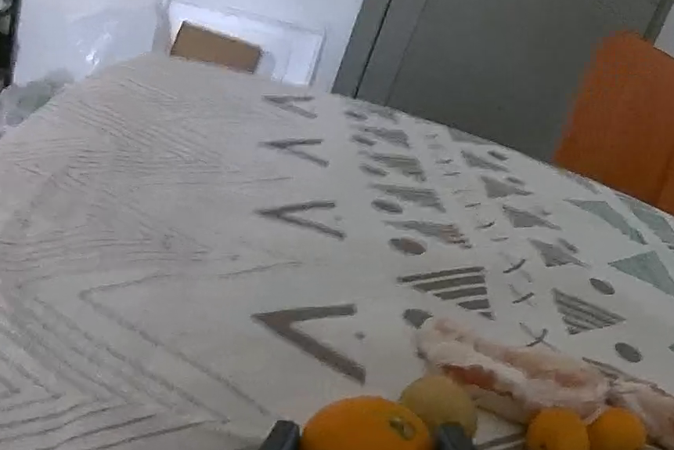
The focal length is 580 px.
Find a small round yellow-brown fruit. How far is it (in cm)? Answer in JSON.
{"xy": [440, 401], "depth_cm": 18.5}
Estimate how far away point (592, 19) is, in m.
1.53
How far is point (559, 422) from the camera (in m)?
0.20
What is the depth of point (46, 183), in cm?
23.6
